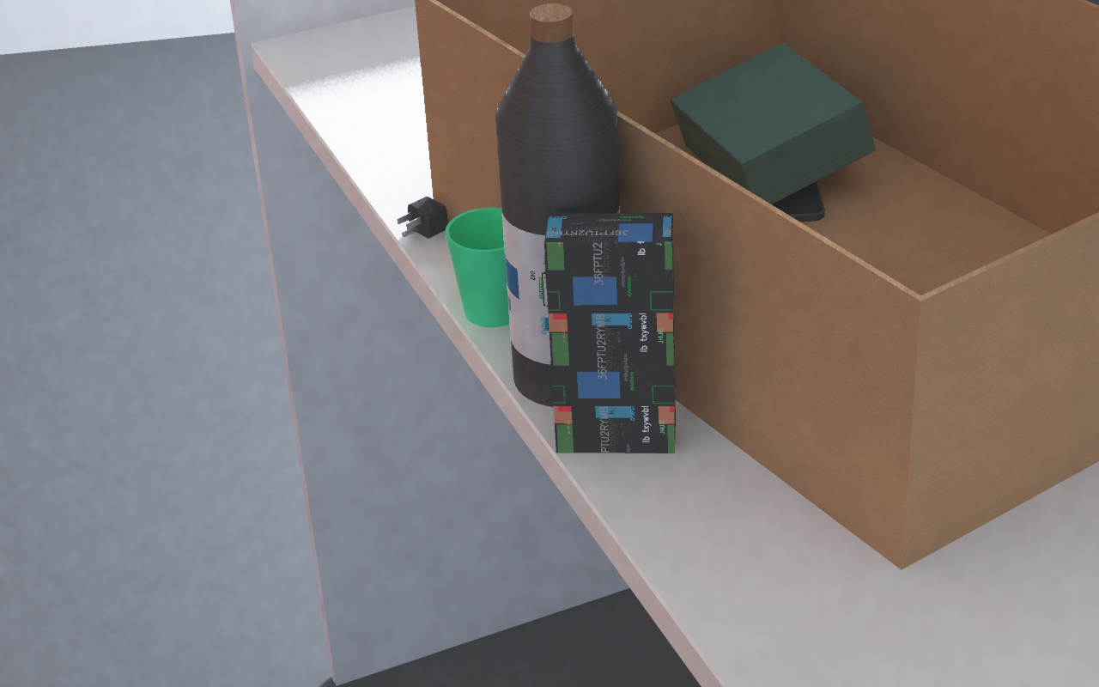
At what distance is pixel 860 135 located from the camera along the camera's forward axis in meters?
1.73

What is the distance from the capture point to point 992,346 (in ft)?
4.25

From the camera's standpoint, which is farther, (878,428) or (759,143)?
(759,143)

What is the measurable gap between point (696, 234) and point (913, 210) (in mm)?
386

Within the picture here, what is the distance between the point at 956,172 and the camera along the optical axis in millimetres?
1767

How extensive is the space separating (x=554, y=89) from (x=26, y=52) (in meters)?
3.08

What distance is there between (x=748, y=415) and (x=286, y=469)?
1644 mm

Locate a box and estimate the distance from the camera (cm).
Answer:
(774, 124), 172.8 cm

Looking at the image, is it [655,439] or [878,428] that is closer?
[878,428]

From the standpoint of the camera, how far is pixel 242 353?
3252mm

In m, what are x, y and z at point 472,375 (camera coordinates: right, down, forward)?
(-0.094, 0.040, 2.431)

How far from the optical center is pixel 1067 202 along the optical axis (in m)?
1.66

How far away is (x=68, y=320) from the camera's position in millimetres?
3357

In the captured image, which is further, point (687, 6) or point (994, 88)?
point (687, 6)

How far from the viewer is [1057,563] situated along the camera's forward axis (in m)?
1.35

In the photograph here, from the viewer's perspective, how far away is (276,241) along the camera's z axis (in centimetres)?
221.8

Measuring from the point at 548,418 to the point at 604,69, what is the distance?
421 mm

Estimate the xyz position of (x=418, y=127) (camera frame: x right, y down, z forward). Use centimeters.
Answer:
(-12.6, -20.8, 191.0)
